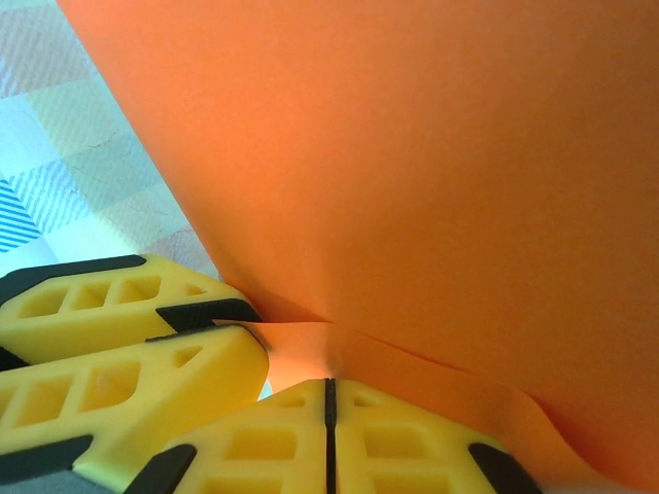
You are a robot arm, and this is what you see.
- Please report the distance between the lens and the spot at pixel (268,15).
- It's 5.4 centimeters away.
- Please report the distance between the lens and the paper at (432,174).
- It's 4.6 centimeters away.
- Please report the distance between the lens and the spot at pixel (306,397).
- It's 8.0 centimeters away.
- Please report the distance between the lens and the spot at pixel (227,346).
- It's 8.6 centimeters away.
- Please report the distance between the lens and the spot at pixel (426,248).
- It's 5.3 centimeters away.
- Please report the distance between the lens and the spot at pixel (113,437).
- It's 6.6 centimeters away.
